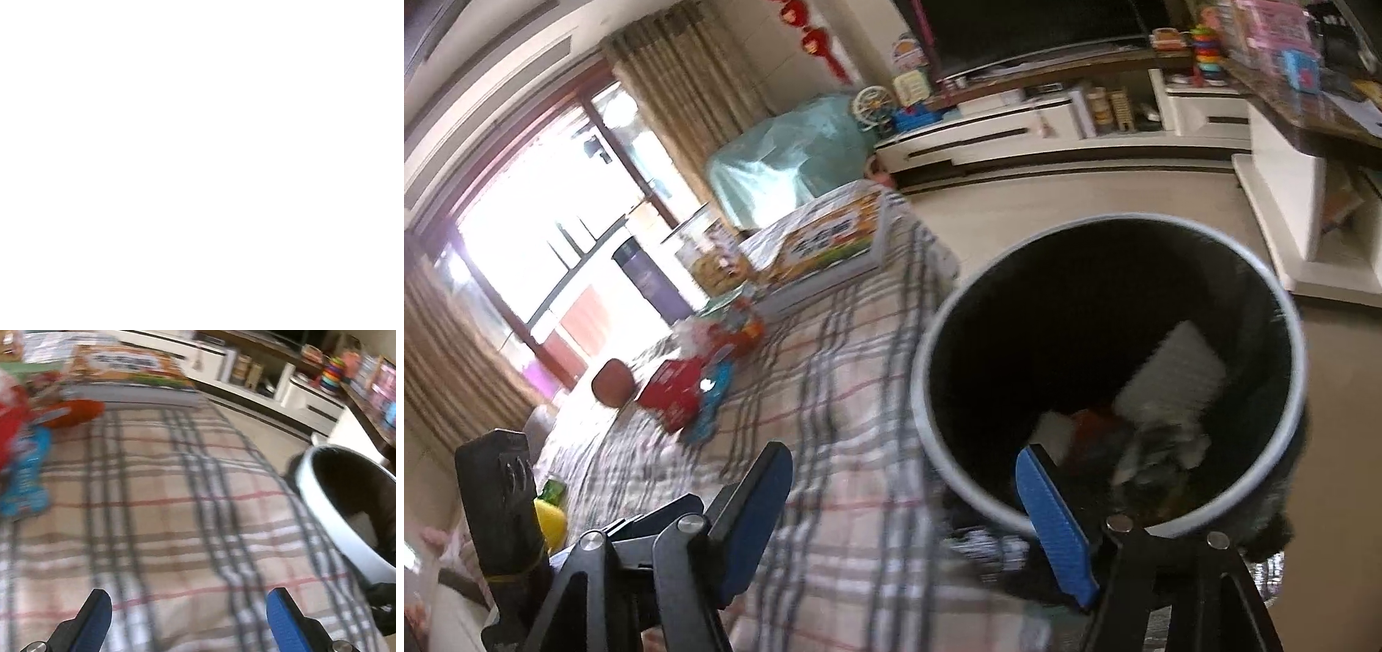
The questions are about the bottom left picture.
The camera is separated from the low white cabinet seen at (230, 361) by 151.1 cm.
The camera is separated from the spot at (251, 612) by 15.5 cm.
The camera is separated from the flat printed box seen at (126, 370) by 33.2 cm.
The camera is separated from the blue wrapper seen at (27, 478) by 17.8 cm.
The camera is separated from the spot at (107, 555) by 15.9 cm.
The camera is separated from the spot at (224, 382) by 159.0 cm.
